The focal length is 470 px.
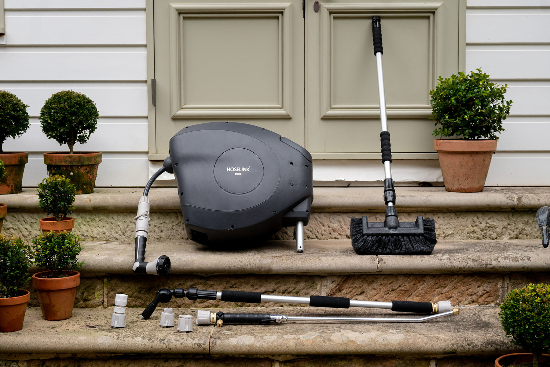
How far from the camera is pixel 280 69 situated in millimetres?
2633

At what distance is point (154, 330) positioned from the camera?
1604mm

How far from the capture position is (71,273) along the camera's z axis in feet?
5.74

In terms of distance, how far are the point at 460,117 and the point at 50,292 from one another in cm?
197

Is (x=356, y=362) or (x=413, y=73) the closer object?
(x=356, y=362)

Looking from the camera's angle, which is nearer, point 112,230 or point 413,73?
point 112,230

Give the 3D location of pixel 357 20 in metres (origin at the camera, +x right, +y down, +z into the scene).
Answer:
(0.46, -0.92, 2.63)

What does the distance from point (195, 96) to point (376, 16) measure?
109 cm

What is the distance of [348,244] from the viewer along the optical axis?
2123mm

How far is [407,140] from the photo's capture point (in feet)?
8.72

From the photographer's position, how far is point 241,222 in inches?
74.5

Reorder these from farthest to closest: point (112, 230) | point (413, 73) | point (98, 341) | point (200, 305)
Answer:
point (413, 73), point (112, 230), point (200, 305), point (98, 341)

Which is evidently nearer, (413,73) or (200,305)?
(200,305)

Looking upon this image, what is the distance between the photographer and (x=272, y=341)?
4.98 ft

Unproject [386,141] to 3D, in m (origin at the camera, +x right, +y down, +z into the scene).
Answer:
(0.53, -0.20, 2.20)

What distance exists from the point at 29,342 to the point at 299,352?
881mm

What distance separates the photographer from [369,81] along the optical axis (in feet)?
8.69

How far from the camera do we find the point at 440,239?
2.22 meters

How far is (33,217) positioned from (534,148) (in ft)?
8.79

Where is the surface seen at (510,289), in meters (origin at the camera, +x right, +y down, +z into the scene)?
(0.93, 0.42, 1.85)

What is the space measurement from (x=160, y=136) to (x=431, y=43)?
1.61 metres

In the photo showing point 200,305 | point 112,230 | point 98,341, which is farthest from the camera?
point 112,230

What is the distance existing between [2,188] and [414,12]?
2358mm
